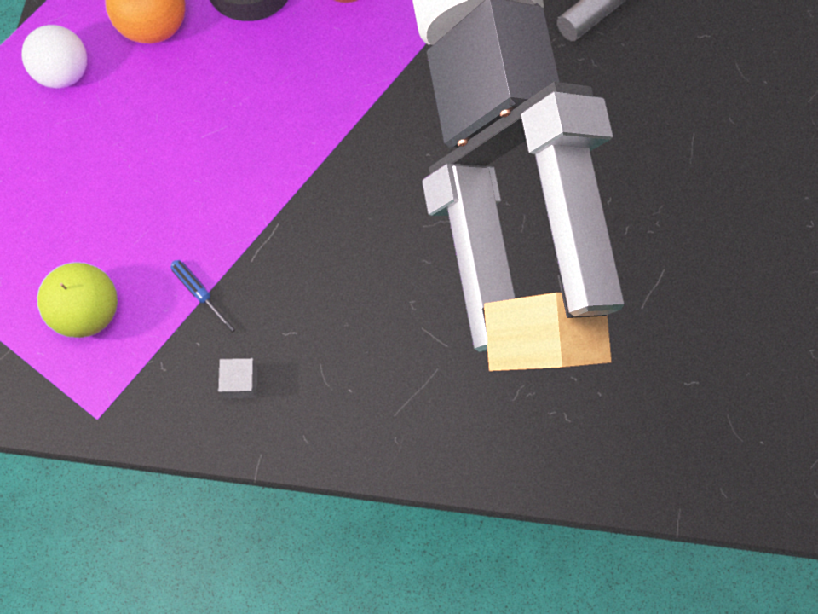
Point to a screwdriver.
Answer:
(195,287)

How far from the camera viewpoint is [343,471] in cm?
77.8

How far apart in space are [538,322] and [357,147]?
495mm

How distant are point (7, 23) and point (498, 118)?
1.788 metres

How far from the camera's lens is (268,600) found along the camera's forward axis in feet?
5.120

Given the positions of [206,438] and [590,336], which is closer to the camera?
[590,336]

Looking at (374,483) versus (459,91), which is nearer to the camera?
(459,91)

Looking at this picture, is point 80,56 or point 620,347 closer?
point 620,347

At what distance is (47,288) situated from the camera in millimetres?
770

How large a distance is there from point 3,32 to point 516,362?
1824mm

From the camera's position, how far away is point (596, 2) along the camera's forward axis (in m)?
0.891

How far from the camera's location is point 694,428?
78.8 centimetres

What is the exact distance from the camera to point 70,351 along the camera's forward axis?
0.811 meters

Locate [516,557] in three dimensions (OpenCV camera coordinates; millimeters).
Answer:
(182, 423, 1581)

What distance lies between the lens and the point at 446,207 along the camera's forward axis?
47.3 centimetres

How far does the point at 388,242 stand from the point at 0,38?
143.1 cm

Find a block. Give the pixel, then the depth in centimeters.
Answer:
[543, 334], 41.3 centimeters

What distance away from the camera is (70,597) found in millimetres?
1564

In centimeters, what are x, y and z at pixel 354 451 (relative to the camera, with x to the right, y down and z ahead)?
(-4.5, 12.1, 78.3)
